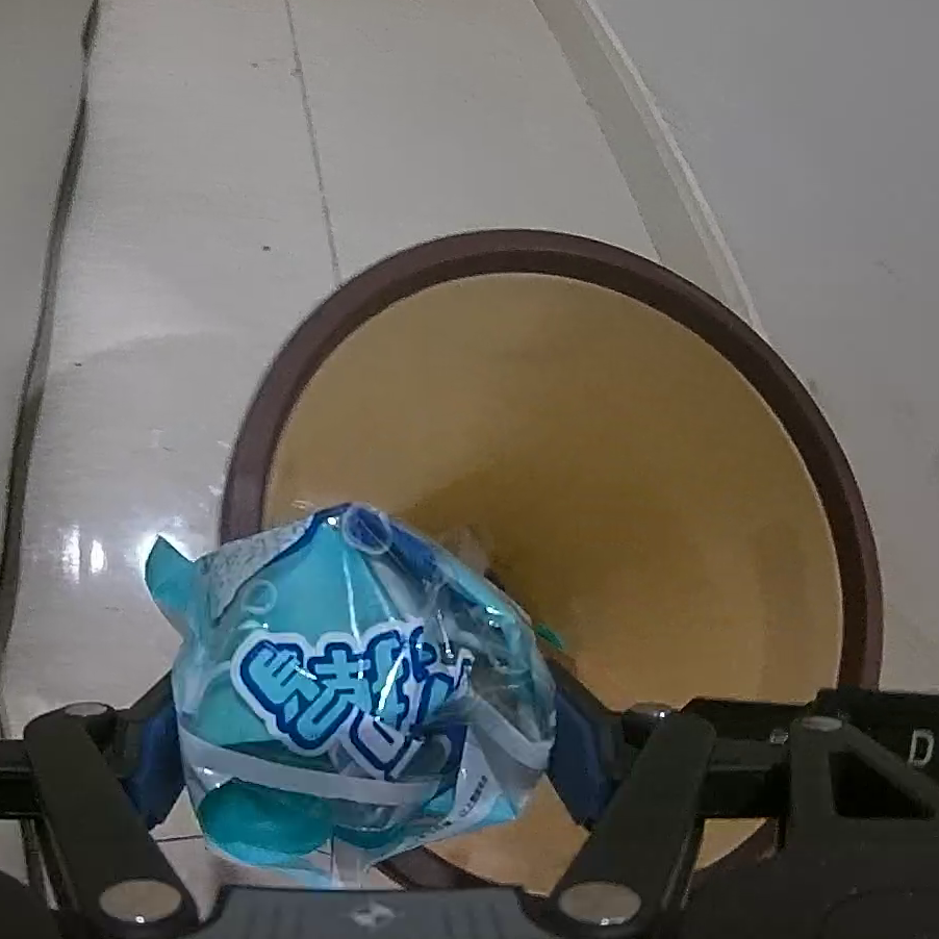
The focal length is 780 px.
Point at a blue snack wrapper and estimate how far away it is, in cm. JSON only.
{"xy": [352, 678], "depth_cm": 11.2}
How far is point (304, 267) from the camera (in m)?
0.570
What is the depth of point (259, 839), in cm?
11.3
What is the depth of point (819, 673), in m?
0.256
